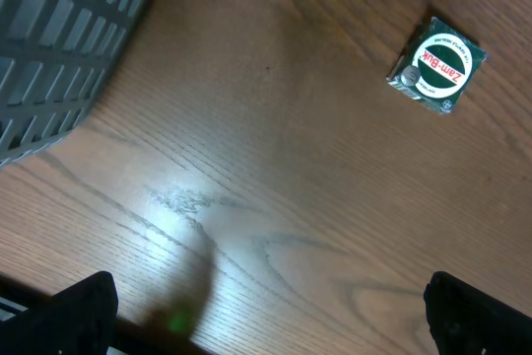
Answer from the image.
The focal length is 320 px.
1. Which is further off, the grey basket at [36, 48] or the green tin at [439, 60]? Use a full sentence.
Depth comparison of the grey basket at [36, 48] and the green tin at [439, 60]: the farther is the green tin.
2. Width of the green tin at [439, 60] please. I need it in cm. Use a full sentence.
The green tin at [439, 60] measures 6.5 centimeters across.
